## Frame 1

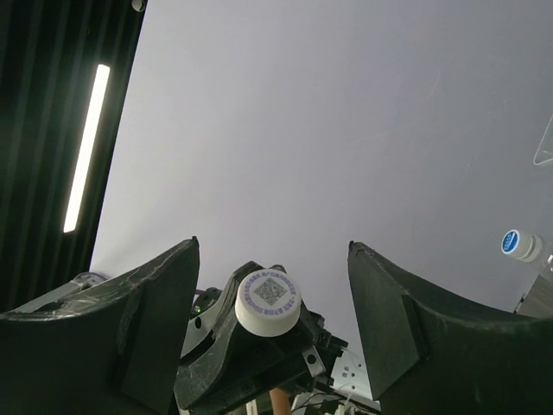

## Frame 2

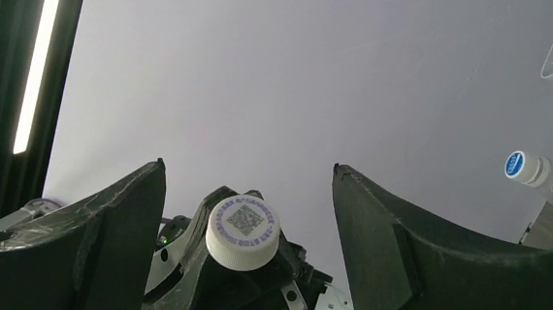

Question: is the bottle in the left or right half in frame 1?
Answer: right

